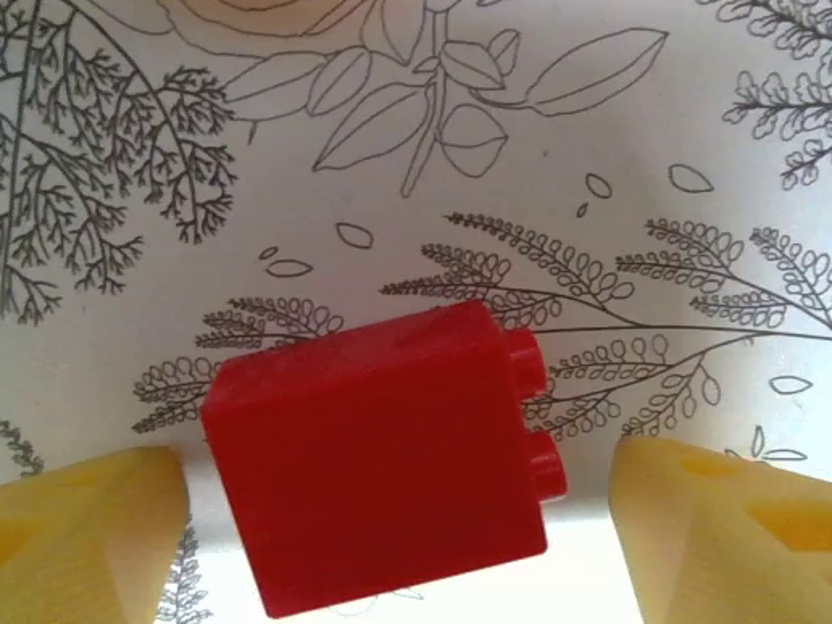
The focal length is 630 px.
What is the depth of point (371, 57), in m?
0.083
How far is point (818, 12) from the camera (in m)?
0.084
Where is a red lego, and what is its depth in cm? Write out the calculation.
Pixel: (376, 479)
Edges: (226, 496), (524, 422)
Apparent span = sqrt((524 - 226)**2 + (496 - 422)**2) = 307 px
True span ~ 3.7 cm
Distance from the camera = focal length * true span / apparent span = 630 * 3.7 / 307 = 7.6 cm
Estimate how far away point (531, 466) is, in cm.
7.9
